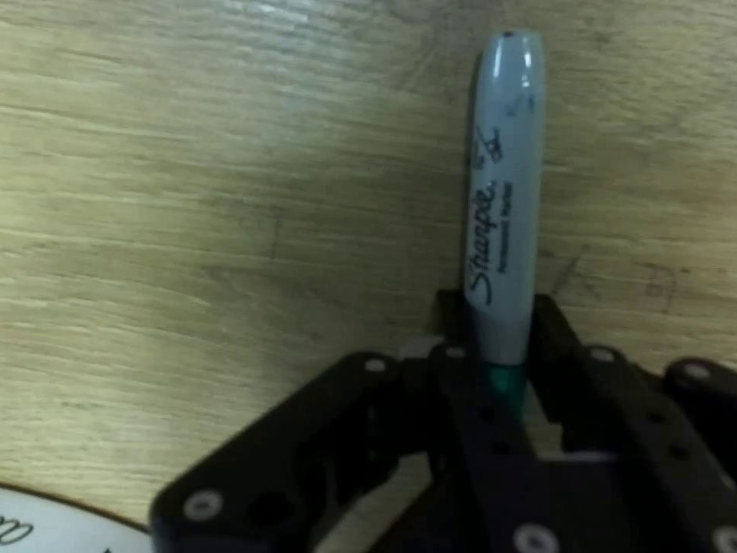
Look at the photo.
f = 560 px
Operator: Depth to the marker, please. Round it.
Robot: about 0.14 m
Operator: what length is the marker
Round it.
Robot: about 0.09 m
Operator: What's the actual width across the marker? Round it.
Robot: about 0.02 m
